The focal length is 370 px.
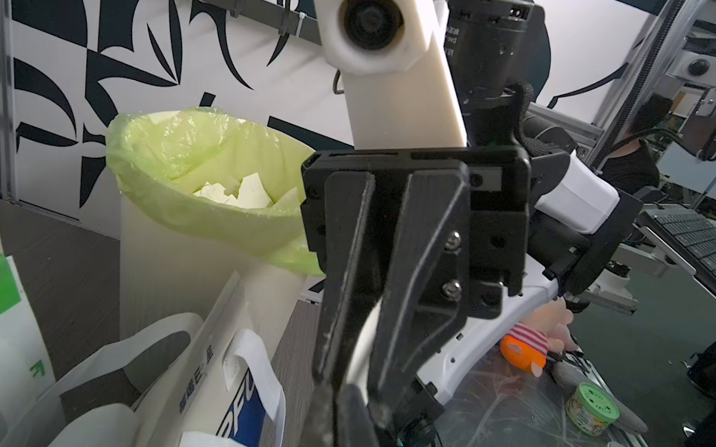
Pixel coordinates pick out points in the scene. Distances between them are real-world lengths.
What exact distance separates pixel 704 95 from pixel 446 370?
53.7cm

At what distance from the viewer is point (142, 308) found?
1.325 feet

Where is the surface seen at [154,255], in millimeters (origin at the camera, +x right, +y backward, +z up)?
(-207, -360, -30)

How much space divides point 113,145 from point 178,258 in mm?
123

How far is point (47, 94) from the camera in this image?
0.613 m

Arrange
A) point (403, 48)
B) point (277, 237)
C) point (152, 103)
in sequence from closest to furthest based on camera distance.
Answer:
point (403, 48) → point (277, 237) → point (152, 103)

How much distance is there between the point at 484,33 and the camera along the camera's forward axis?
7.52 inches

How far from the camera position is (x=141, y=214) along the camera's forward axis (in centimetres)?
34.8

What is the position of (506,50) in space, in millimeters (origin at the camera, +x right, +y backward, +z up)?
(79, -199, 88)

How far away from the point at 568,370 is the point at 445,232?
0.810 m

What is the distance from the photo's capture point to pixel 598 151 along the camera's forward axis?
63.2 centimetres

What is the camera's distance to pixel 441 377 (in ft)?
1.465

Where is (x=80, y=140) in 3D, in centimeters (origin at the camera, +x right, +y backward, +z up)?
(-52.8, -65.0, 14.8)

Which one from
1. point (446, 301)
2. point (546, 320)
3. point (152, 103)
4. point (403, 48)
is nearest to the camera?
point (403, 48)

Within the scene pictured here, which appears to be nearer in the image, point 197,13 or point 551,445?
point 197,13

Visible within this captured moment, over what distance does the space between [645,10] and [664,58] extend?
76mm

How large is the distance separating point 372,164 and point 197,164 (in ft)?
1.431

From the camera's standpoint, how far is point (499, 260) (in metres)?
0.168

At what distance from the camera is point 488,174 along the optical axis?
15.5 cm

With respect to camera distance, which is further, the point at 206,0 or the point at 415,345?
the point at 206,0

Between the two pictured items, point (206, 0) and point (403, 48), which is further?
point (206, 0)

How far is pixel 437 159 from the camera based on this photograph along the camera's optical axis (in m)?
0.161

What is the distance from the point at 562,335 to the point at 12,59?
1168 mm
